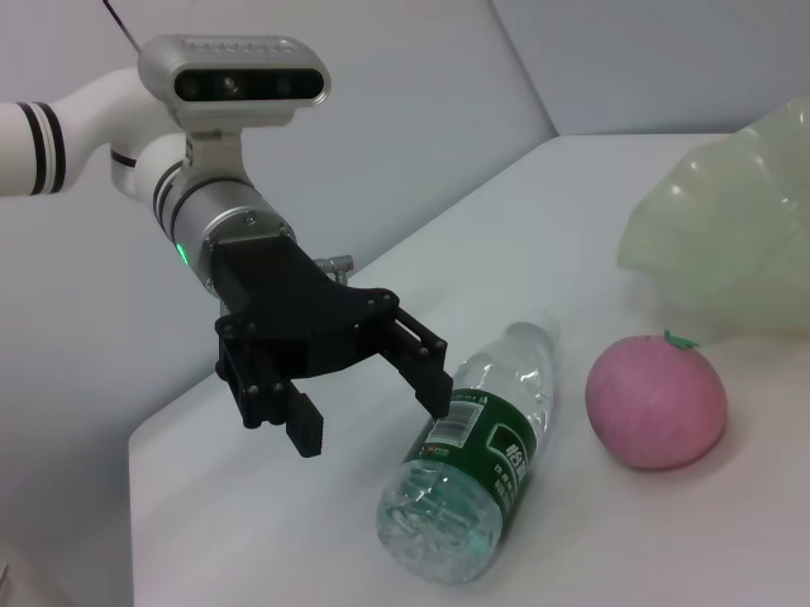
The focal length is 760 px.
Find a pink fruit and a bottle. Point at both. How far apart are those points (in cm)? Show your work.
Pink fruit: at (656, 405), depth ~ 34.8 cm
Bottle: at (448, 500), depth ~ 35.2 cm
Difference in the image plane ~ 10.3 cm
Depth difference = 35.2 - 34.8 = 0.4 cm
Distance = sqrt(difference in the image plane**2 + depth difference**2) = sqrt(10.3**2 + 0.4**2) = 10.3 cm
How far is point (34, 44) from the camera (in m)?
0.730
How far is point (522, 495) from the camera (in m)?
0.405
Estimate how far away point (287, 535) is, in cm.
49.1
